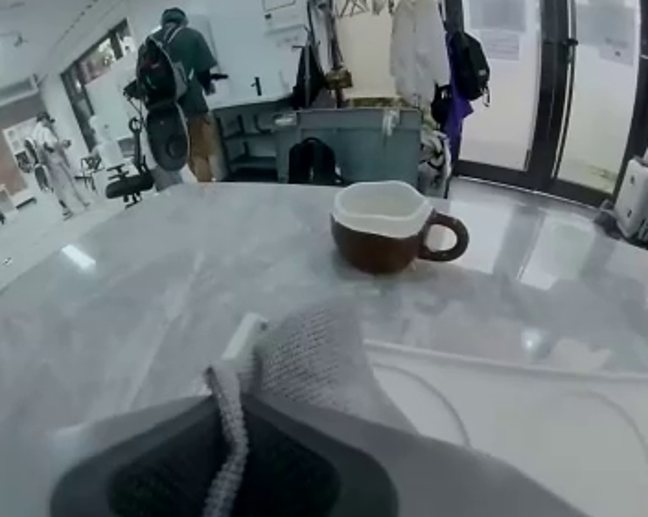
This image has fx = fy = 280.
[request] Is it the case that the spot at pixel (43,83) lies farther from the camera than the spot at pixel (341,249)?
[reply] Yes.
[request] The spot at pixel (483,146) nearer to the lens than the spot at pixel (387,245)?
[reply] No.
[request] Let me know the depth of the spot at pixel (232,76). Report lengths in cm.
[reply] 225.8 cm.
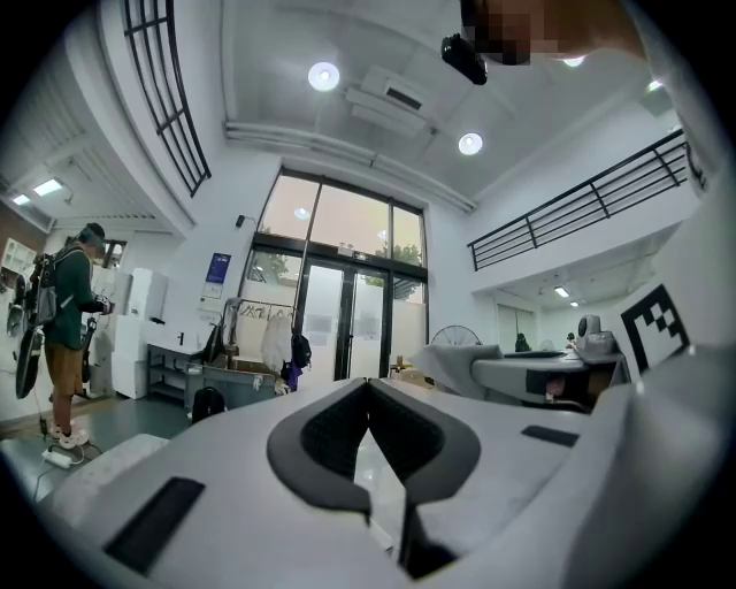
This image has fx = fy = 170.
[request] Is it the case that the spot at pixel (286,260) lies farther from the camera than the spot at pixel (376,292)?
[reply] No.
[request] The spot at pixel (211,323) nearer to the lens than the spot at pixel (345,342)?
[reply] Yes.
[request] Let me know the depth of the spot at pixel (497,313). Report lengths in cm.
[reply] 394.9 cm.
